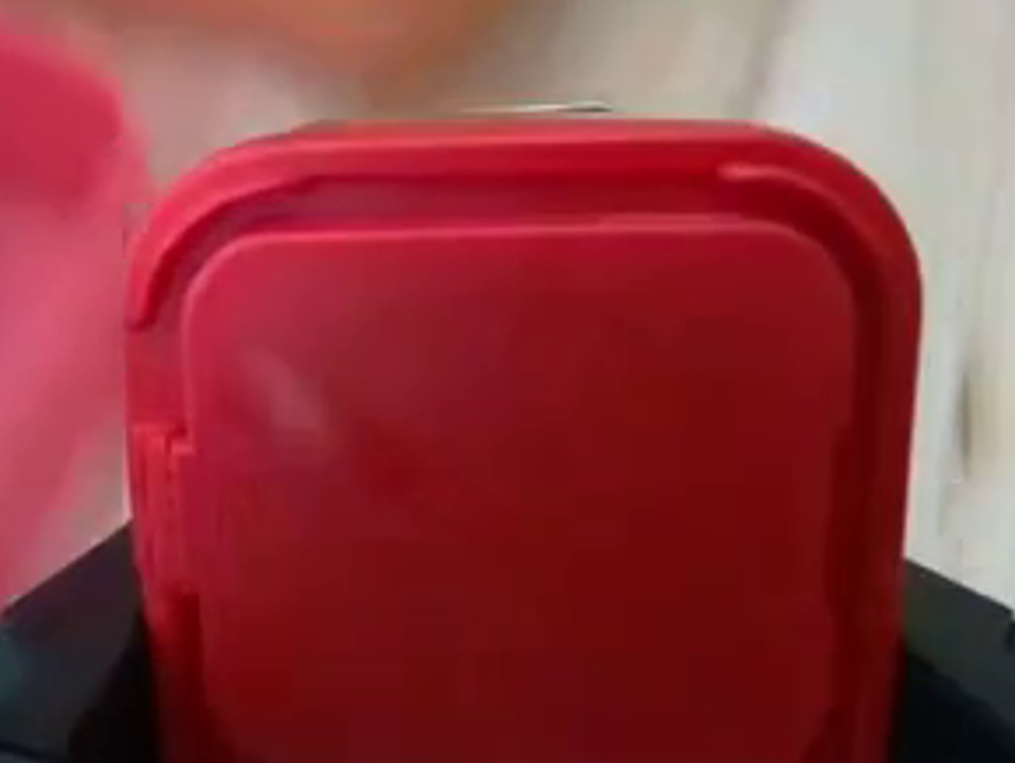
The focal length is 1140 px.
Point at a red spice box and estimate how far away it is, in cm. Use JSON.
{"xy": [523, 488], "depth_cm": 7.0}
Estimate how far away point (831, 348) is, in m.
0.067
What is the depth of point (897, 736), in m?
0.070
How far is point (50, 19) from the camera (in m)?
0.245
